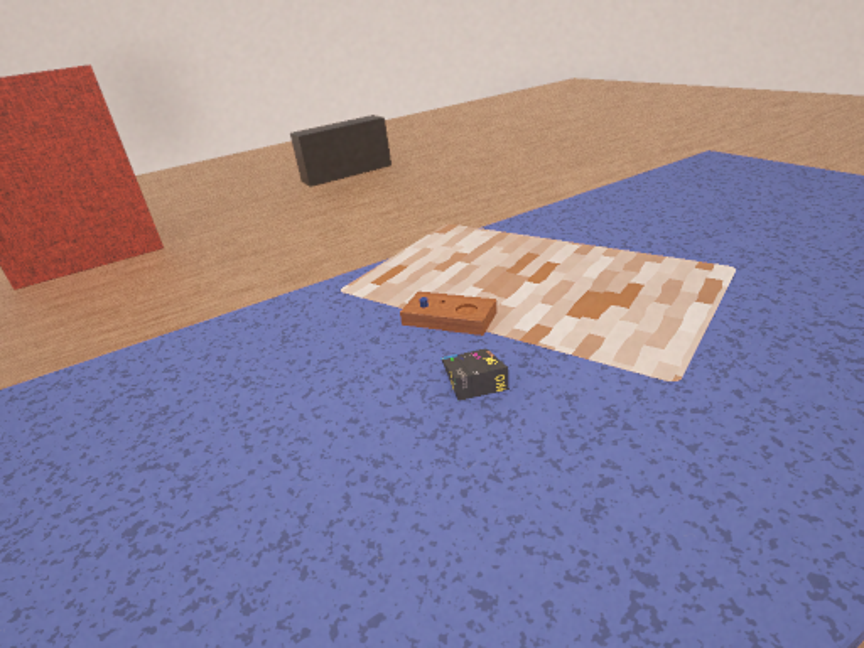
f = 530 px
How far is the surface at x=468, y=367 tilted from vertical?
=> Roughly 71 deg.
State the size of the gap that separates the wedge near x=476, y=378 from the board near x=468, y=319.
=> Roughly 0.024 meters.
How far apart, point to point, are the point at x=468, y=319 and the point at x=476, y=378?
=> Roughly 0.107 meters.
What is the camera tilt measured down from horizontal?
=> Roughly 31 deg.
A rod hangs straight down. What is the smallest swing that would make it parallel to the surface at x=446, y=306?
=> Roughly 90 deg.
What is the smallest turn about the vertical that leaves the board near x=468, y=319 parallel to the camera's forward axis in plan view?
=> Roughly 63 deg.
